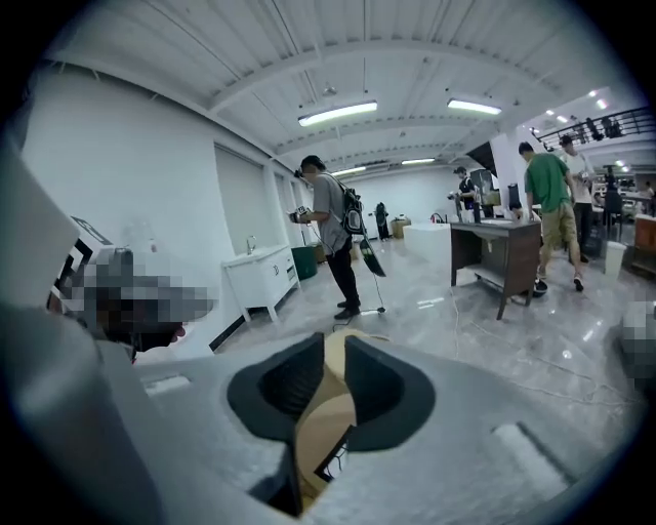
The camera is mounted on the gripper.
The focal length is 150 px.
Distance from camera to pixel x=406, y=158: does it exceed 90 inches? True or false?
true

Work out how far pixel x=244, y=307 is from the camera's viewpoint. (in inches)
approx. 68.9 inches

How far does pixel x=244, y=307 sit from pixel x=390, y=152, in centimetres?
approx. 538.0 centimetres

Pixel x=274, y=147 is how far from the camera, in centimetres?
approx. 286.2 centimetres

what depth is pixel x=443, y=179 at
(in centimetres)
approx. 455.4 centimetres

